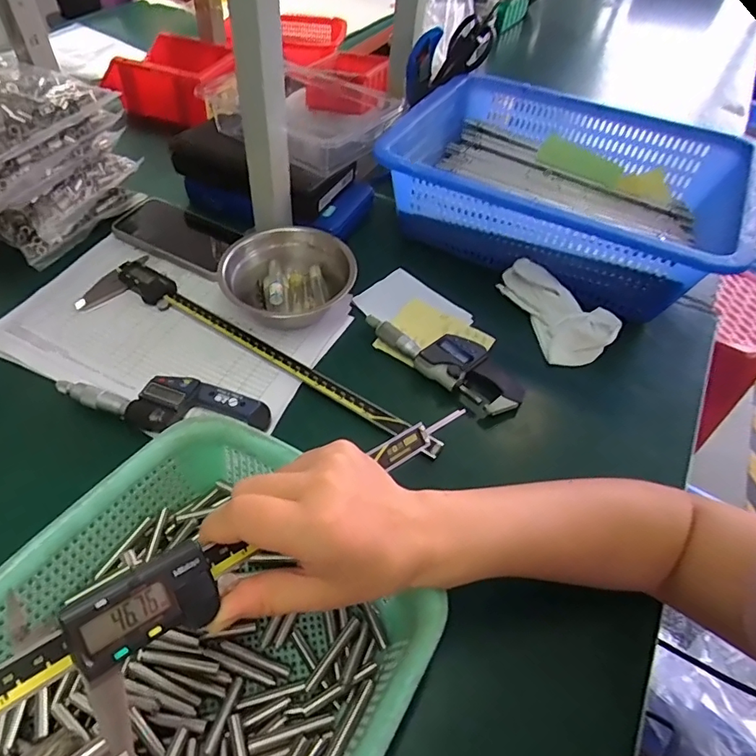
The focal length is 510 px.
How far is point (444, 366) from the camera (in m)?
0.457
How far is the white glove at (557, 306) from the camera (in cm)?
49.6
